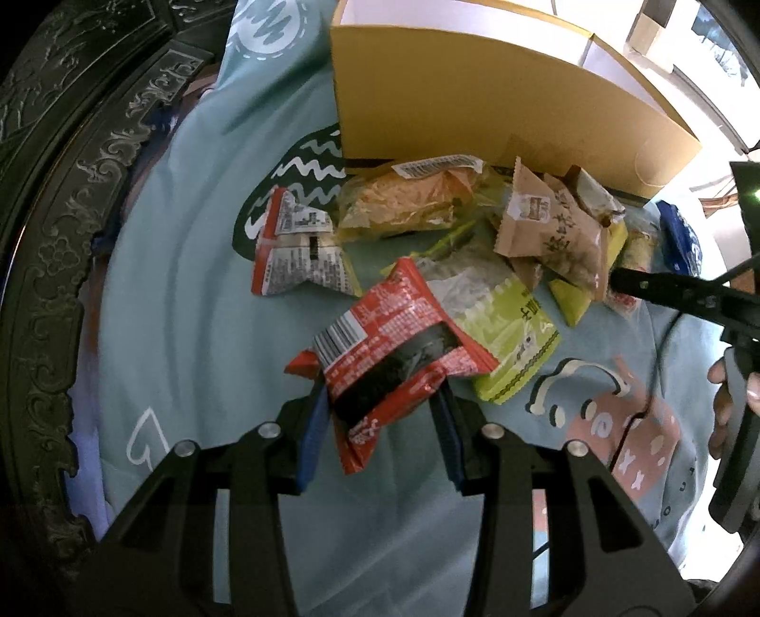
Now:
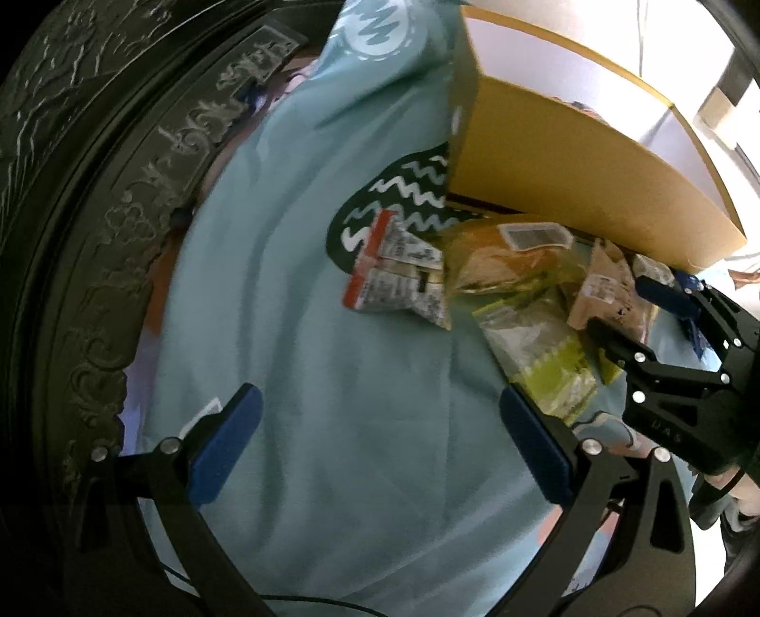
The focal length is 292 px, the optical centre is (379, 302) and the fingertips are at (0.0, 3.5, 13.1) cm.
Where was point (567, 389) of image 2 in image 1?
[517, 341]
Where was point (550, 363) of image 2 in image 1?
[486, 313]
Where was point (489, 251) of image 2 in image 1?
[379, 188]
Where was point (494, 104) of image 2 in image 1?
[352, 50]
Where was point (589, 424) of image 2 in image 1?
[557, 376]
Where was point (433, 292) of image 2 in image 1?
[328, 256]
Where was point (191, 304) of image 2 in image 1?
[119, 322]
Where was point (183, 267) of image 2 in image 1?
[110, 289]
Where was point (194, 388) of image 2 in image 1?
[130, 404]
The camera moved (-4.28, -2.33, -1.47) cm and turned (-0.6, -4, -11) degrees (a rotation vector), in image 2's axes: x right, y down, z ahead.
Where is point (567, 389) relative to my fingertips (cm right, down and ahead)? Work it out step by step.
Match in image 1: (517, 341)
Lens distortion: too large to triangulate
Estimated depth ≈ 15.9 cm
Right of the camera ≈ 12.6 cm
Down from the camera ≈ 5.9 cm
From the fingertips = (right, down, depth) − fingertips = (12.6, 5.9, 15.9) − (0.0, 3.5, 13.1) = (12.6, 2.4, 2.8) cm
Is that point where the fingertips would close? no
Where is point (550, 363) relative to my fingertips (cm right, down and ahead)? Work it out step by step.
Match in image 1: (486, 313)
Lens distortion: too large to triangulate
Estimated depth ≈ 16.3 cm
Right of the camera ≈ 11.1 cm
Down from the camera ≈ 4.0 cm
From the fingertips = (right, down, depth) − fingertips = (11.1, 4.0, 16.3) − (0.0, 3.5, 13.1) = (11.1, 0.5, 3.2) cm
Is that point where the fingertips would close? no
